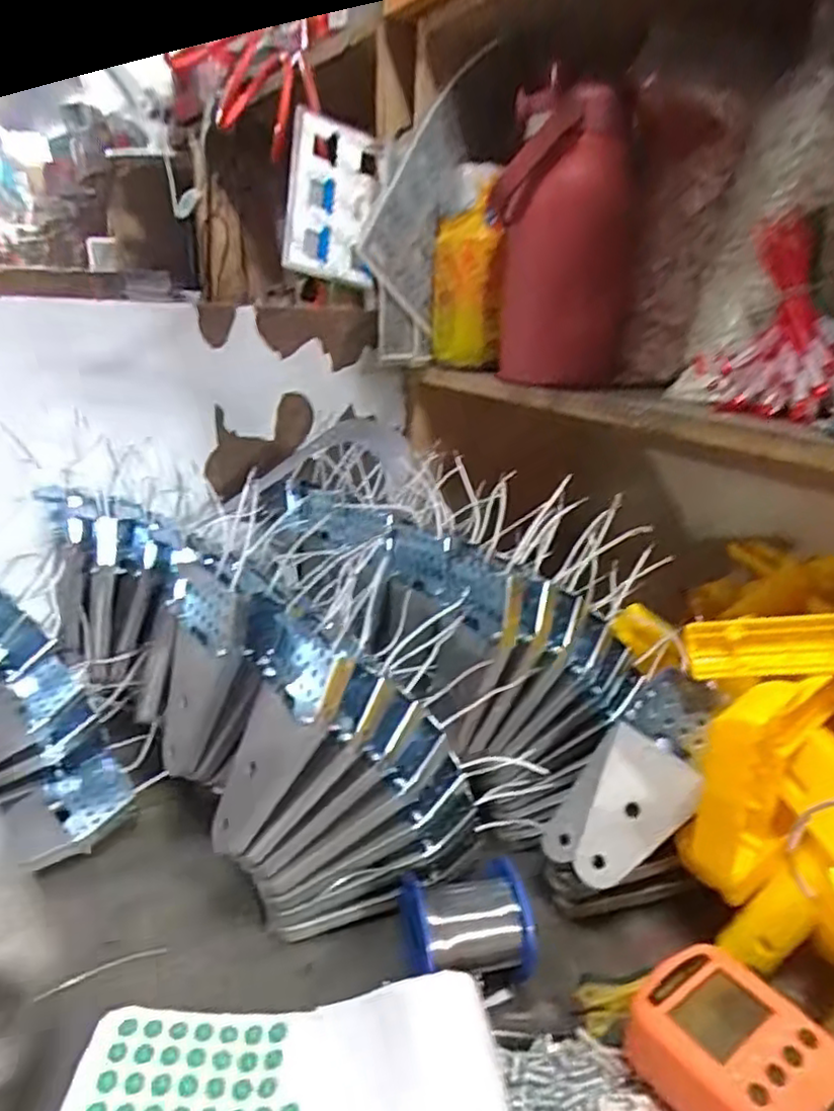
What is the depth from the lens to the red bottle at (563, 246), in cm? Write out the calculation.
Edges: (557, 63), (557, 388)
Actual span parallel to the image plane ≈ 26.2 cm
Span in pixels = 388 - 63 = 325 px
Focal length ≈ 690 px
Distance from the camera = focal length × actual span / span in pixels = 690 × 26.2 / 325 = 55.6 cm
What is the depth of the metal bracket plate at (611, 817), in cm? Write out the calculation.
Edges: (670, 750), (581, 885)
Actual span parallel to the image plane ≈ 10.3 cm
Span in pixels = √((670 - 581)² + (885 - 750)²) = 162 px
Distance from the camera = focal length × actual span / span in pixels = 690 × 10.3 / 162 = 43.9 cm
